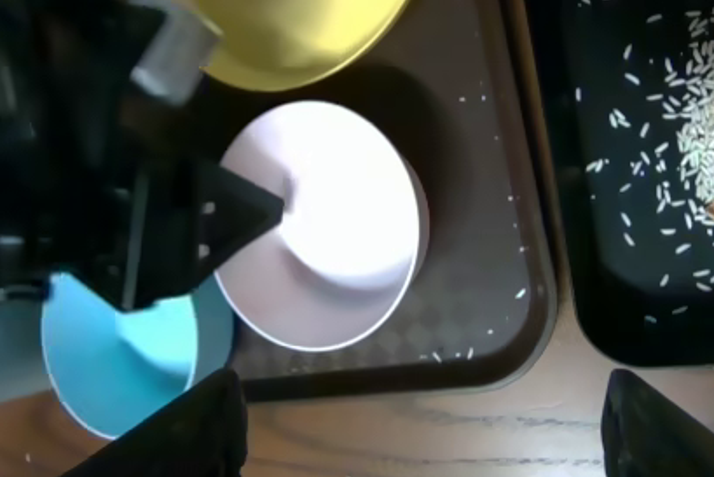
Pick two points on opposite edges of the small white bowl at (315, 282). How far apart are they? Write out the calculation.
True size ≈ 12.0 cm
Opposite edges: (318, 349), (329, 103)
Size in the image = √((329 − 318)² + (349 − 103)²) = 246 px
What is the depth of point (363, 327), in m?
0.272
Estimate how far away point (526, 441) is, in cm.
28.0
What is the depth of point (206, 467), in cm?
8.1
